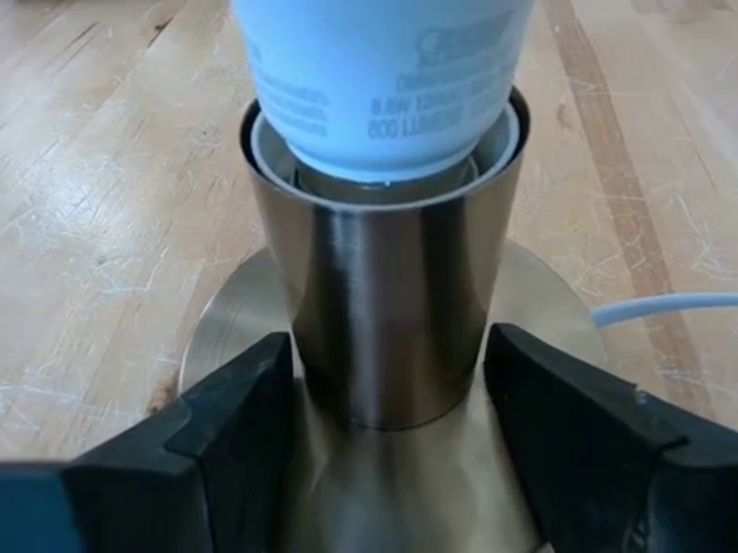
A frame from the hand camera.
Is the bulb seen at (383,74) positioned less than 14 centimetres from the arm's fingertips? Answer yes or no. yes
